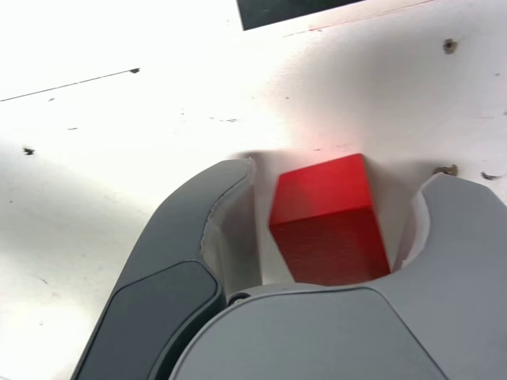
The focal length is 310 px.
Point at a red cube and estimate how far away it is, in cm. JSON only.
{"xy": [322, 221], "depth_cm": 11.8}
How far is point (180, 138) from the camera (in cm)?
15.3
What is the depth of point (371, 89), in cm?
12.4
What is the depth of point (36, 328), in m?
0.302
